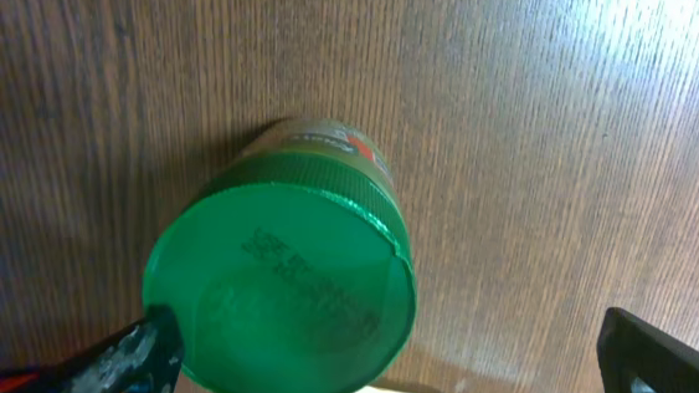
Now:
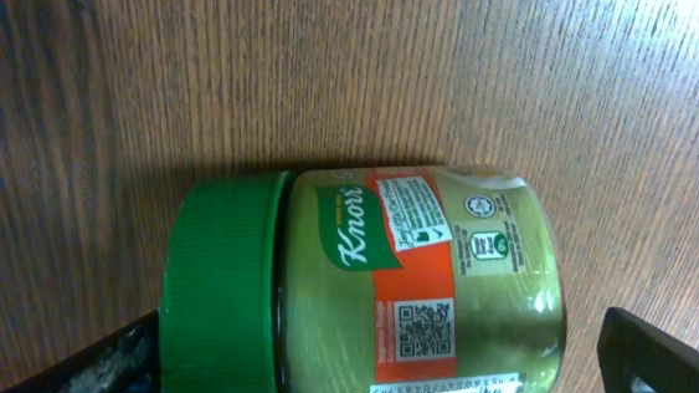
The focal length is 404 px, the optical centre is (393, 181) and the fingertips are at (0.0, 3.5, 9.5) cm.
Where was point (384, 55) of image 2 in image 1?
[346, 62]
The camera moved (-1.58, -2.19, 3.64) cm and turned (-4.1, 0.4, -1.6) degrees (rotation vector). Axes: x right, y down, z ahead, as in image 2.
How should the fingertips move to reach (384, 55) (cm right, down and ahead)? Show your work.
In image 1: (346, 62)
Lens distortion: small
Without the rotation = (346, 62) rotated by (4.1, -0.4, 1.6) degrees = (346, 28)
Disparity in x = 346 - 384 = -38 px
Pixels from centre = 346 - 393 = -47 px
Depth = (focal length * move right - pixels from centre * move ahead) / disparity = (404 * (-1.58) - (-47) * 3.64) / (-38) = (-638.32 - (-171.08)) / (-38) = -467.24 / (-38) = 12.3 cm
Right of the camera = (x - centre x) * depth / focal length = (384 - 393) * 12.3 / 404 = -0.3 cm
Down from the camera = (y - centre y) * depth / focal length = (55 - 181) * 12.3 / 404 = -3.8 cm
From the fingertips = (right, down, depth) - fingertips = (-0.3, -3.8, 12.3) - (0.0, 3.5, 9.5) = (-0.3, -7.3, 2.8) cm
Between the fingers? no
